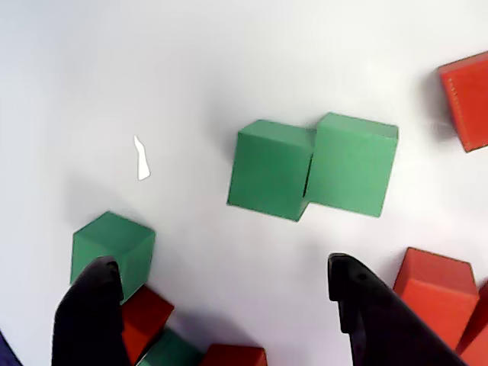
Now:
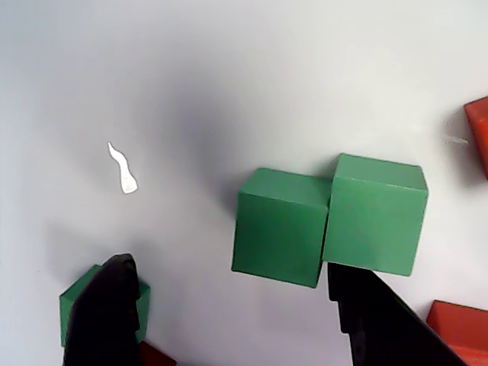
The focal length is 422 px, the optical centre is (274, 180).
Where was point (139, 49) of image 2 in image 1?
[159, 19]
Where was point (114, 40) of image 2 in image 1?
[138, 12]
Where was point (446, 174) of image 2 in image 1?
[420, 131]
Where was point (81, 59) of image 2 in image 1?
[108, 27]
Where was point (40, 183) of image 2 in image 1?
[60, 137]
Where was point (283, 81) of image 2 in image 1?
[280, 48]
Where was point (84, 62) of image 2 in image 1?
[110, 30]
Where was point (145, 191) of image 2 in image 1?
[157, 141]
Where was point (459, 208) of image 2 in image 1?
[432, 162]
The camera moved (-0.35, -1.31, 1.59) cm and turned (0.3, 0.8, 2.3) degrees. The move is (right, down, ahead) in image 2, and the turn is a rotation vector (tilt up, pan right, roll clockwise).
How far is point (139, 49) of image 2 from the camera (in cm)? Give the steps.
Match in image 1: (159, 19)
Lens distortion: too large to triangulate
Estimated depth: about 10.2 cm
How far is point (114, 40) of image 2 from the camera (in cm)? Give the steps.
Match in image 1: (138, 12)
Lens distortion: too large to triangulate
Estimated depth: about 10.3 cm
